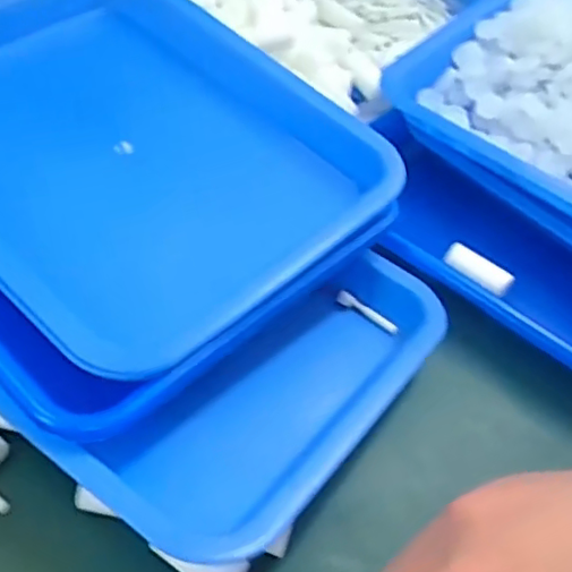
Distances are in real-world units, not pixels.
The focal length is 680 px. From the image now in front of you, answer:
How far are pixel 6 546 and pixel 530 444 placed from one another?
270 mm

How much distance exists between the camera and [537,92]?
0.49 metres

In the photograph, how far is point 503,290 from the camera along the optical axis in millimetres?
422

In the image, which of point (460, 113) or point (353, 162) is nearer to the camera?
point (353, 162)

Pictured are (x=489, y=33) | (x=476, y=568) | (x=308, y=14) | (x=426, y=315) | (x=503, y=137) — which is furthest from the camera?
(x=308, y=14)

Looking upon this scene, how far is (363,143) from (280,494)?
0.688ft

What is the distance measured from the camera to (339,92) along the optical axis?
500 millimetres

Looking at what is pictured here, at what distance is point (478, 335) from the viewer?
1.308ft

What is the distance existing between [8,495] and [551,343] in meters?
0.30

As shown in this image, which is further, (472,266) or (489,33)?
(489,33)

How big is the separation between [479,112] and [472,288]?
6.06 inches

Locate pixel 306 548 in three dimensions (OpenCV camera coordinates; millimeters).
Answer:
(9, 122, 319)

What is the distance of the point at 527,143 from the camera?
46.4 cm

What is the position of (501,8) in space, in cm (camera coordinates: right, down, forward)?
(17.2, -22.2, 54.7)

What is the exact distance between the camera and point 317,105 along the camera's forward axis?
16.56 inches

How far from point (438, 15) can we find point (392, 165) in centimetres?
33.0

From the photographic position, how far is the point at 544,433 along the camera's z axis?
37.7 centimetres

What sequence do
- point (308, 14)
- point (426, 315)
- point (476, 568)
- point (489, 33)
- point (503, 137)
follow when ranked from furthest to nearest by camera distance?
point (308, 14) → point (489, 33) → point (503, 137) → point (426, 315) → point (476, 568)

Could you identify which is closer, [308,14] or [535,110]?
[535,110]

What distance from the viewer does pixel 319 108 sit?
16.51 inches

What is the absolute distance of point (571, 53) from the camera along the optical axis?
19.68 inches

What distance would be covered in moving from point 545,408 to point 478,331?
0.06 m

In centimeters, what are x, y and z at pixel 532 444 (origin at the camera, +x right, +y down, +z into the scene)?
(13.4, 8.6, 37.3)
